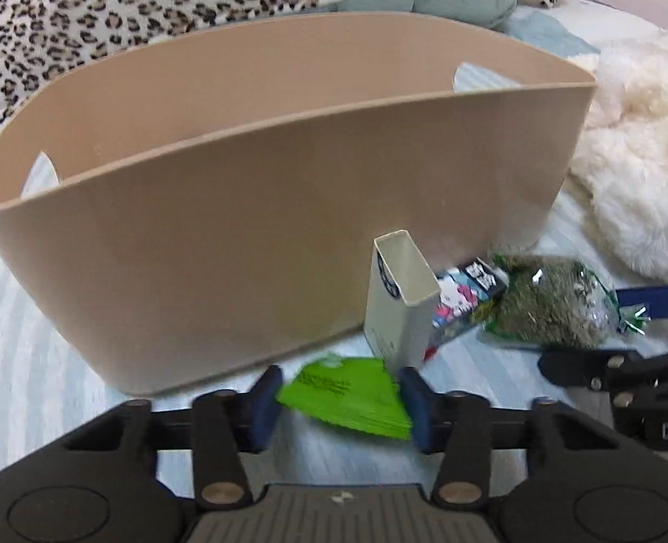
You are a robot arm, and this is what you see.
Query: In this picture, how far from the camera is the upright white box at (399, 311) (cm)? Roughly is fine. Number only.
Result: 13
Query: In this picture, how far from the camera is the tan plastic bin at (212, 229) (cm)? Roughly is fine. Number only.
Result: 11
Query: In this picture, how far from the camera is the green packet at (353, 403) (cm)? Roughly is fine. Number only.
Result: 13
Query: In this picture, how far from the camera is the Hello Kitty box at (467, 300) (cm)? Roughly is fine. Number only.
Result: 17
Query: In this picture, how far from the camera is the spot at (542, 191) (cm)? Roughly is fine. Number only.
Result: 18
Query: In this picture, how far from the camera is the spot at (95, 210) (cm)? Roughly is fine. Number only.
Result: 9
